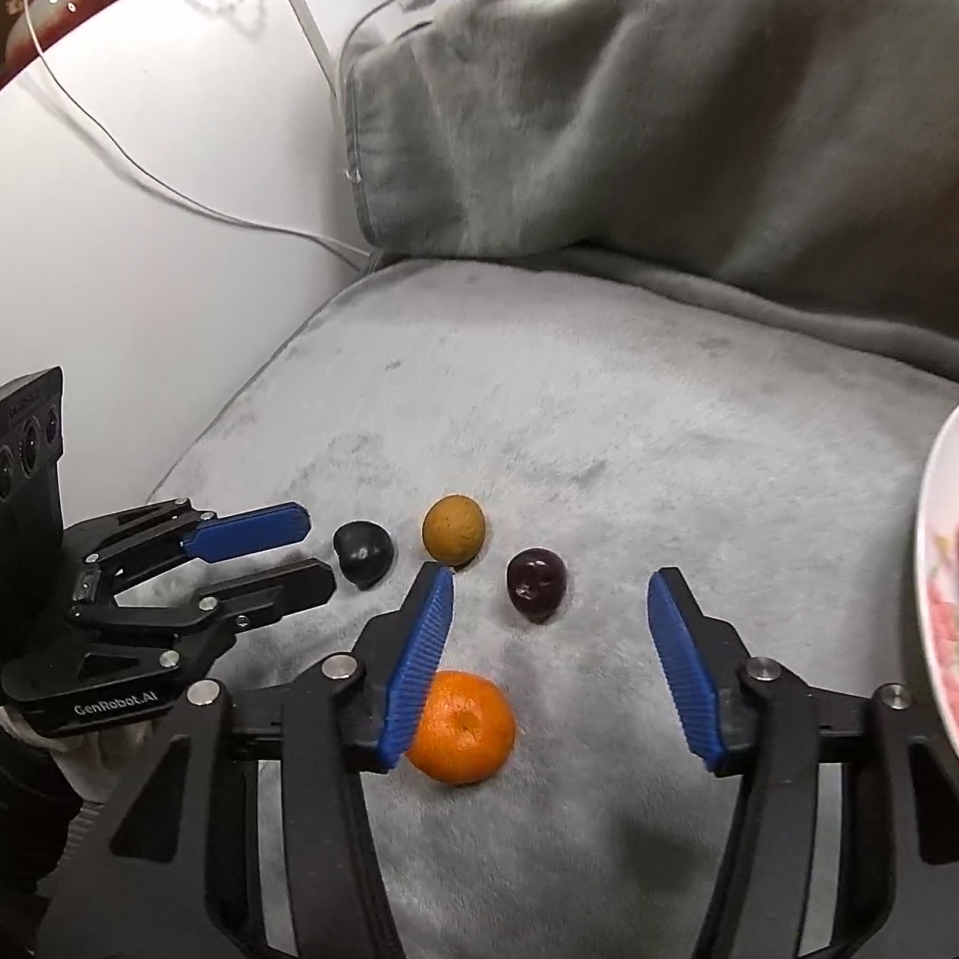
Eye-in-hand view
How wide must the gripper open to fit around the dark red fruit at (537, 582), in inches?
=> It's about 0.8 in across.
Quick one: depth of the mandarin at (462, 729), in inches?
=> Somewhere near 4.7 in.
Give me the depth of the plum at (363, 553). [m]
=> Depth: 0.183 m.
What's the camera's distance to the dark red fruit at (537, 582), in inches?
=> Somewhere near 6.0 in.
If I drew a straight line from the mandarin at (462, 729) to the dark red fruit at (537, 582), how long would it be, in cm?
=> Around 5.4 cm, point to point.
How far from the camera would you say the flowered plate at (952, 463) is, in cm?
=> It's roughly 11.8 cm from the lens.
